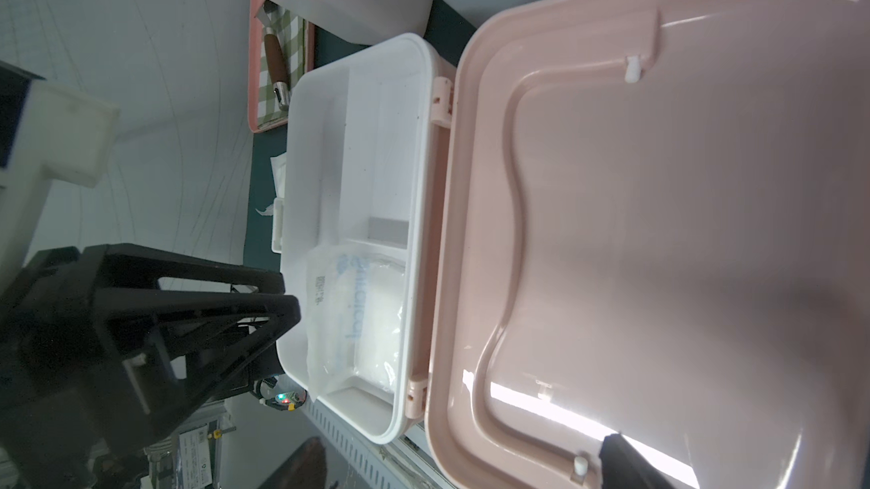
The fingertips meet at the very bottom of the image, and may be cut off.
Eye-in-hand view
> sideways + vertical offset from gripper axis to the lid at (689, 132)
9 cm to the right / 7 cm up.
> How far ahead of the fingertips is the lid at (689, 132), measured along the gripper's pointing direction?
8 cm.
